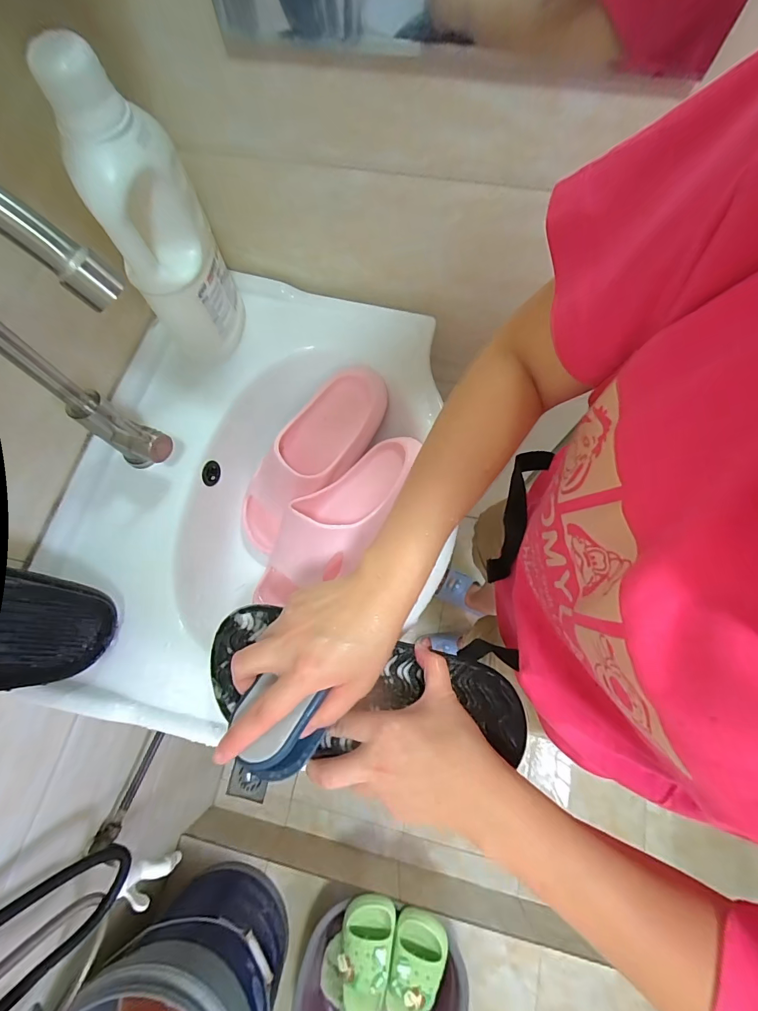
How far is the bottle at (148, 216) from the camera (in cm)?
37.2
